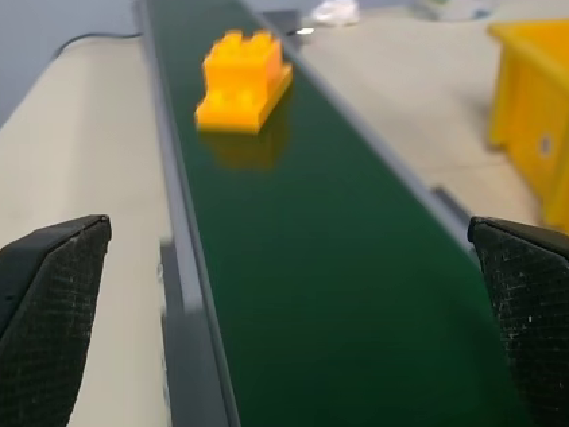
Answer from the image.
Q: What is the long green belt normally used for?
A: Moving items along
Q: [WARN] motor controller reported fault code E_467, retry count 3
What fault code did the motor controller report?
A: E_467
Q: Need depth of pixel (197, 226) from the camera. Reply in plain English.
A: Roughly 0.168 m from the viewpoint.
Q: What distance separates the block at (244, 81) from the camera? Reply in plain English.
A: I'd say 0.234 m.
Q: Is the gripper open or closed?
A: Open
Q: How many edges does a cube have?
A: A cube has twelve edges.
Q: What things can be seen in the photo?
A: Toy bricks, a green conveyor belt, a yellow bin, gripper fingers
